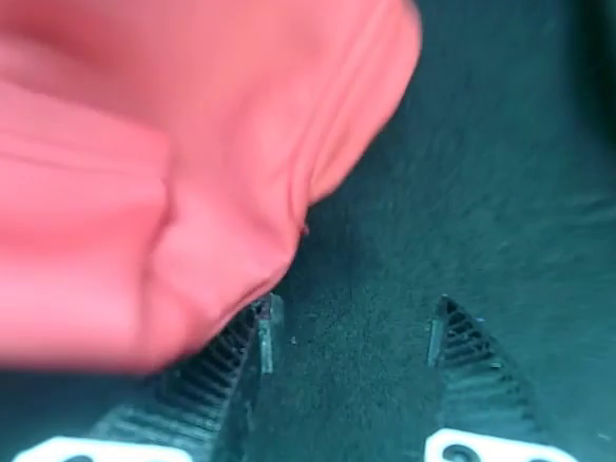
Distance of point column 470, row 152 from the lens, in inches?
Answer:
6 inches
Please estimate how far point column 301, row 398 lies from point column 470, row 152. I need it in inches.
Answer:
4 inches
How long would a straight line from point column 461, row 460 to point column 534, row 254 be, in inches?
Answer:
4 inches
What's the range from the camera to point column 502, row 251, in inches?
Answer:
6 inches
Estimate the camera's range to point column 534, row 254. I need it in inches.
Answer:
6 inches
What's the distance to point column 461, row 460 from the camera position, in inches?
Answer:
3 inches
the depth at point column 542, row 206, in inches?
Answer:
6 inches
